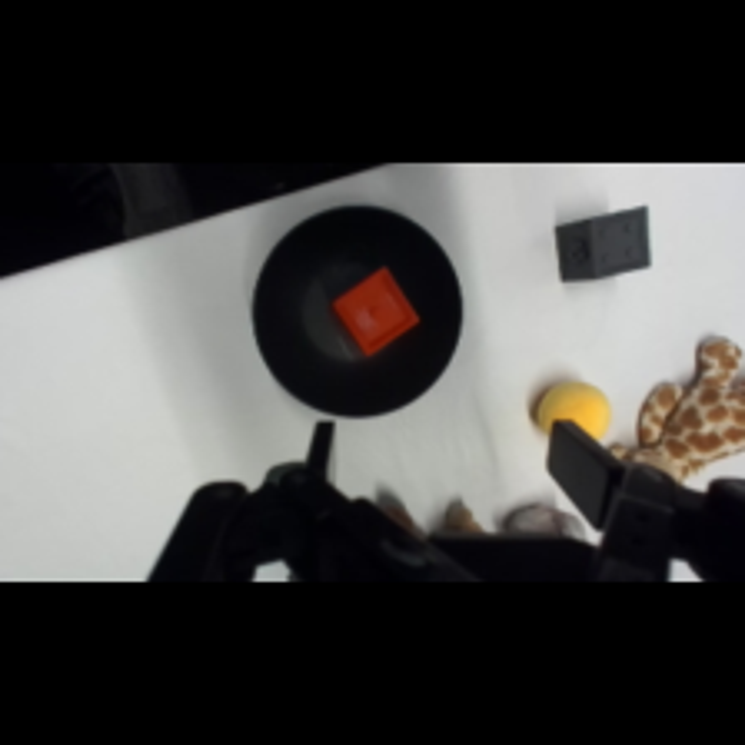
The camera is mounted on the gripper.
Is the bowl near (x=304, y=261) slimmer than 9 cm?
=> Nope
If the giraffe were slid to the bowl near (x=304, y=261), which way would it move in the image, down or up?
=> Up
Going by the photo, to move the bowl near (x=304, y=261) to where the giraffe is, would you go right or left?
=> Right
